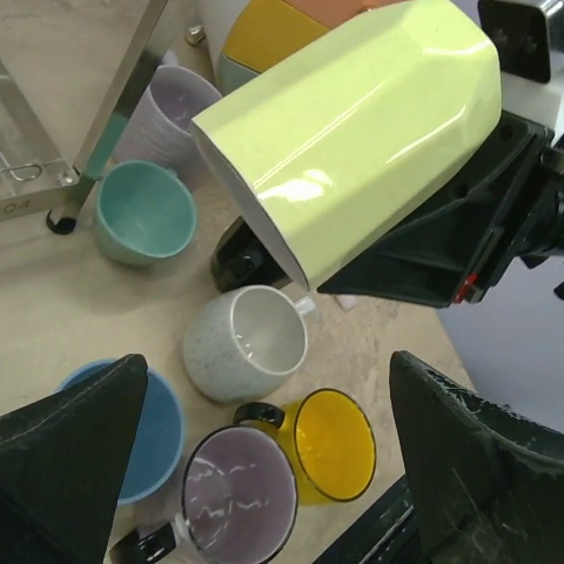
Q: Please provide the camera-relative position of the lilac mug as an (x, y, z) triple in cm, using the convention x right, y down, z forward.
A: [-5.3, 17.5, 35.7]
